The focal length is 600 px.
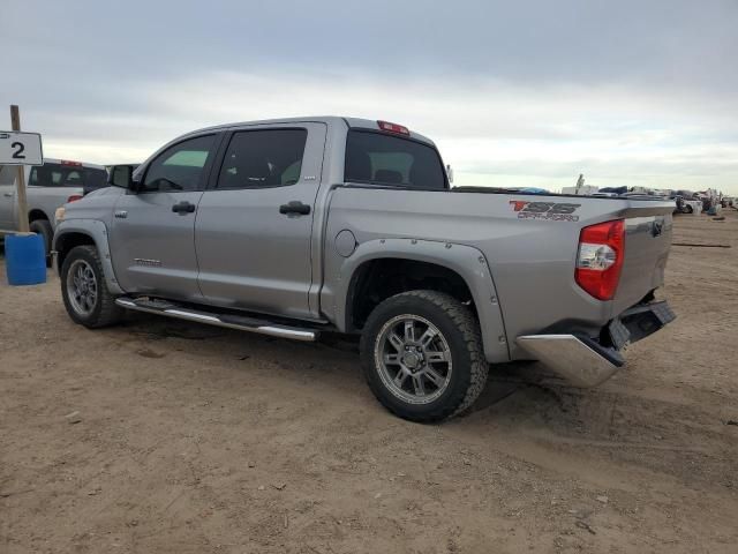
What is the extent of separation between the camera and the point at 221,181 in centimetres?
484

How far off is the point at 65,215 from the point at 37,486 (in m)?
3.98

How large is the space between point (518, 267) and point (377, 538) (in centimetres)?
159

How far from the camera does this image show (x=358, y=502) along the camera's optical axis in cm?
284

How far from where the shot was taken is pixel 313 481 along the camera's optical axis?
9.91 feet

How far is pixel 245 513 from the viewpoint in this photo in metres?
2.72

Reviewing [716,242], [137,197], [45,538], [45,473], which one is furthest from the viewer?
[716,242]

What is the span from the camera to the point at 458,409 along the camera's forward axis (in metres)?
3.57

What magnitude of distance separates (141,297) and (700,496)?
4.86 meters

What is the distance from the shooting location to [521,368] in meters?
4.96

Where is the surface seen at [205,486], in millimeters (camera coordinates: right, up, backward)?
(-806, -1033, -2947)

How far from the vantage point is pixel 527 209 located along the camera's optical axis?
3.26 m

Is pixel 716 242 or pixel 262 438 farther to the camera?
pixel 716 242

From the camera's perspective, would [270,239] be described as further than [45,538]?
Yes

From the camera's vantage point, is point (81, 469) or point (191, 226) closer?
point (81, 469)

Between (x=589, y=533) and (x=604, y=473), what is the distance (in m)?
0.66

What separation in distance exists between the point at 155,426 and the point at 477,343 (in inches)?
79.6

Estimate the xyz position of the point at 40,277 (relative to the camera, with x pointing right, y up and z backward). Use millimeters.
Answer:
(-4800, -8, -8734)

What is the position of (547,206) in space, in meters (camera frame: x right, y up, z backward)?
(0.96, 0.38, -3.20)

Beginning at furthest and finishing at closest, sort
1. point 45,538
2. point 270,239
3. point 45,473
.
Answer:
point 270,239 → point 45,473 → point 45,538

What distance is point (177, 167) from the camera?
5.28 meters

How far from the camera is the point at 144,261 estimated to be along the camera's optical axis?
533 centimetres

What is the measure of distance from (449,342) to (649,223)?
1.35 m
